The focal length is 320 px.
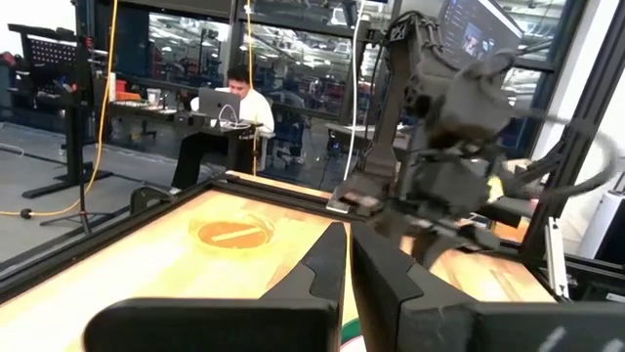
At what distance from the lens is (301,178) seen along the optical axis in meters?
3.517

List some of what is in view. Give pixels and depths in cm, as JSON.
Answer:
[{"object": "person", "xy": [239, 98], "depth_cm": 214.8}]

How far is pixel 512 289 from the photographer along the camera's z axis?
553mm

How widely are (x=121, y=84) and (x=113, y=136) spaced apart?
4.855 feet

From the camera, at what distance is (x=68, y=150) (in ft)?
7.913

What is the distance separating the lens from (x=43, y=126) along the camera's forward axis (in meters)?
3.403

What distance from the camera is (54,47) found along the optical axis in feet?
6.141

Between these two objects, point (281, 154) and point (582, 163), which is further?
point (281, 154)

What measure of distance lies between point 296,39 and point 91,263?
3326 millimetres

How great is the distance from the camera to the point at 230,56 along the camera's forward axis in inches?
129.86

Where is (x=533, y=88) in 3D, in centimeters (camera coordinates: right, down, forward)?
(223.3, -92.4, 320.0)

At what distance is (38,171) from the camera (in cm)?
258.8

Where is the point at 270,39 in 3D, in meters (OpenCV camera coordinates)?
(-0.474, -1.485, 3.361)

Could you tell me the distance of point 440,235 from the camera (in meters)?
0.338

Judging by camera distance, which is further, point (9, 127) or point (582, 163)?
point (9, 127)

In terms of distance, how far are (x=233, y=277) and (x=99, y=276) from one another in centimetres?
16.8

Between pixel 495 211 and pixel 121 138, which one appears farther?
pixel 121 138

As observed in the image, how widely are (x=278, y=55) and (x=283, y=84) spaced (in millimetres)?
309
